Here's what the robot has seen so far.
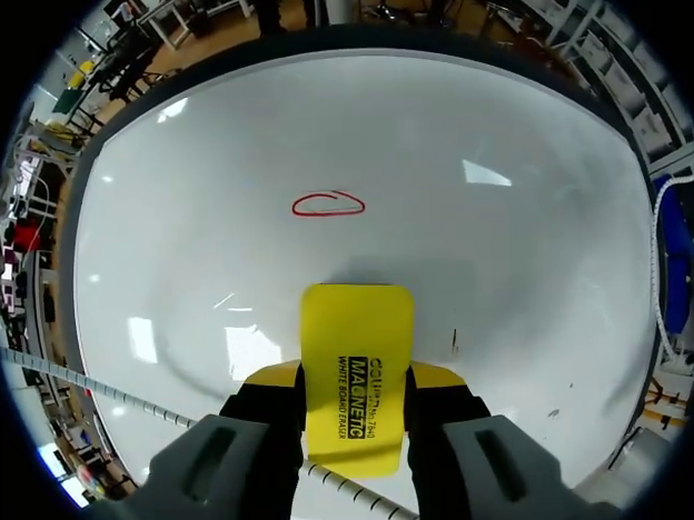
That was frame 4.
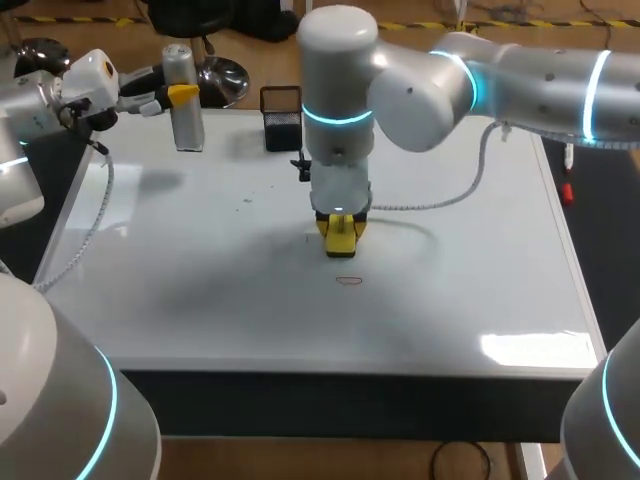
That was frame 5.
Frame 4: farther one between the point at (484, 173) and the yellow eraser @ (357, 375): The point at (484, 173).
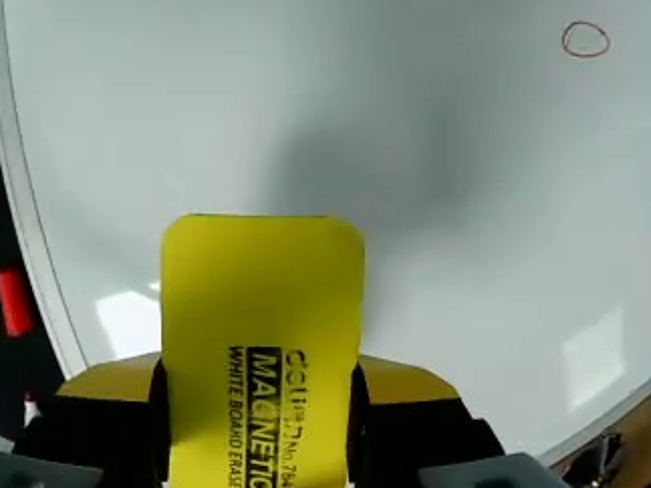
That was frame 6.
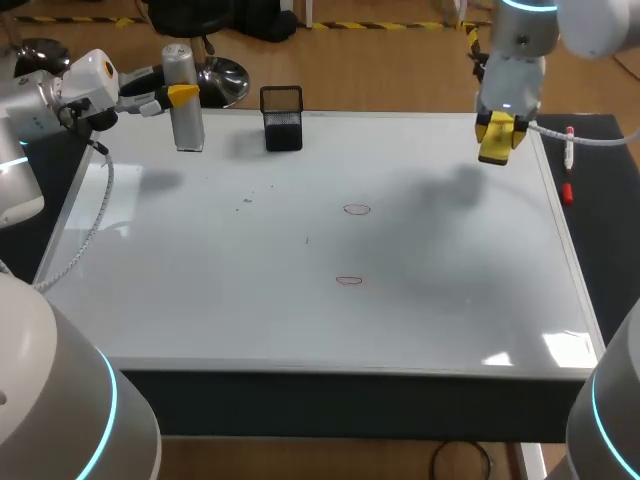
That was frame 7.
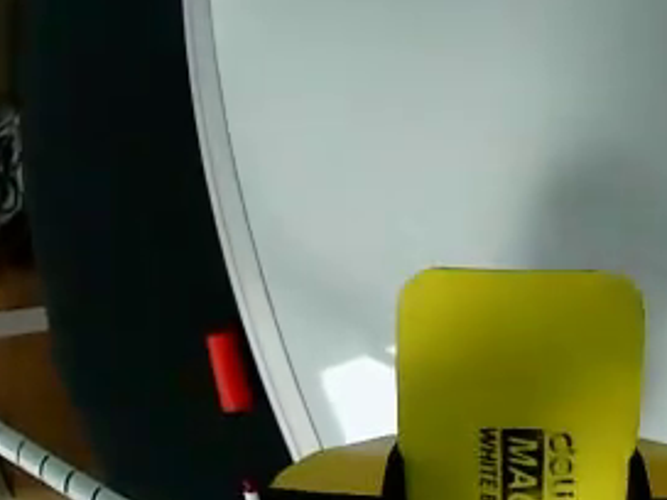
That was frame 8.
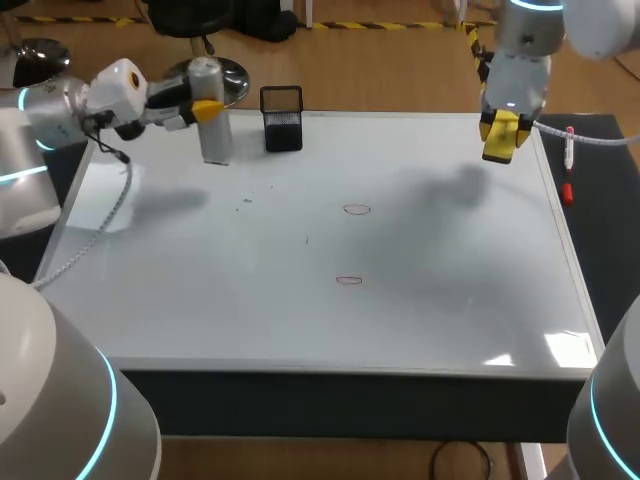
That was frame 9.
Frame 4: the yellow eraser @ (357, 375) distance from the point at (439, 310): 0.062 m.
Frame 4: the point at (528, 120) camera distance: 0.131 m.
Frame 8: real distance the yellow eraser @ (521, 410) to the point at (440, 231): 0.126 m.
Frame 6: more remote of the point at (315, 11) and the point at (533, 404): The point at (533, 404).
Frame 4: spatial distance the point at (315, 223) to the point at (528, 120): 0.204 m.
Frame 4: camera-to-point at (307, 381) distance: 0.090 m.
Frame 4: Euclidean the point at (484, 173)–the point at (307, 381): 0.159 m.
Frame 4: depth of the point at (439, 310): 0.124 m.
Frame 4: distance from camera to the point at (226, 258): 0.135 m.
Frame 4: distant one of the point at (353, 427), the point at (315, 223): The point at (315, 223).
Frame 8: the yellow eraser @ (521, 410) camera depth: 0.088 m.
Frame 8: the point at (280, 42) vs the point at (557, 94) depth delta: 0.048 m.
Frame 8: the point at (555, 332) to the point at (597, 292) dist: 0.011 m.
